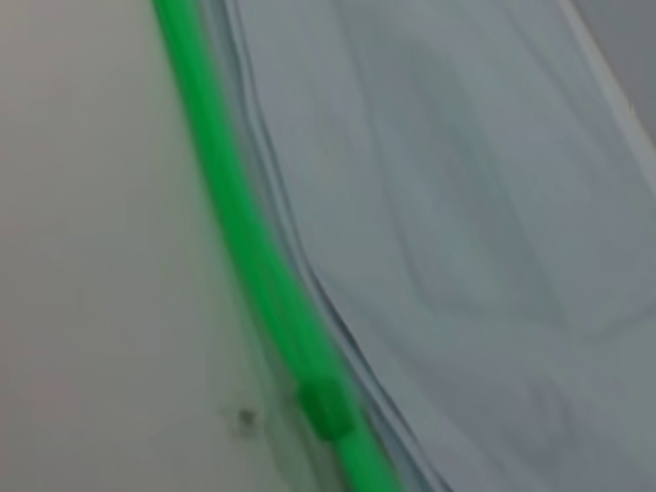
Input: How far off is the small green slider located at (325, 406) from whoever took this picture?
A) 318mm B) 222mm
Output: B
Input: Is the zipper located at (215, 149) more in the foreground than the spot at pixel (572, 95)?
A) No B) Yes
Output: B
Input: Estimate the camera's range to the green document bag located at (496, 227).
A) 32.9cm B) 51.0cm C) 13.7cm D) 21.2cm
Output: A
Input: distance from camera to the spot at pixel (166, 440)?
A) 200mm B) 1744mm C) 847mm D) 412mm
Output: A
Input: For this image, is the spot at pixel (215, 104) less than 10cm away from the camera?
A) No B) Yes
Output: A
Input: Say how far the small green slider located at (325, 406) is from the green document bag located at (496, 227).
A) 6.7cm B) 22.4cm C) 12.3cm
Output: C
